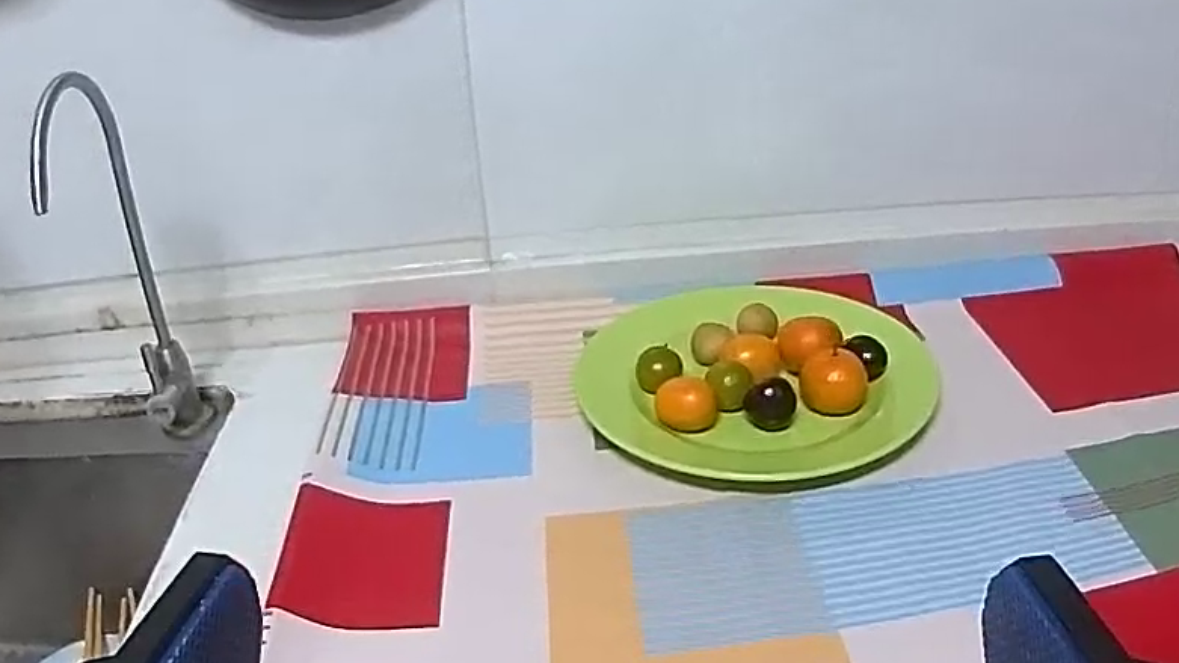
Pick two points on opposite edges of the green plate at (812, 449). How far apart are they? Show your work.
Physical span ≈ 21.8 cm
Edges: (574, 386), (939, 386)
Span in the image = 939 − 574 = 365 px
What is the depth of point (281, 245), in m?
0.65
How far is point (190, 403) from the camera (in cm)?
58.9
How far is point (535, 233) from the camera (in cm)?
65.9
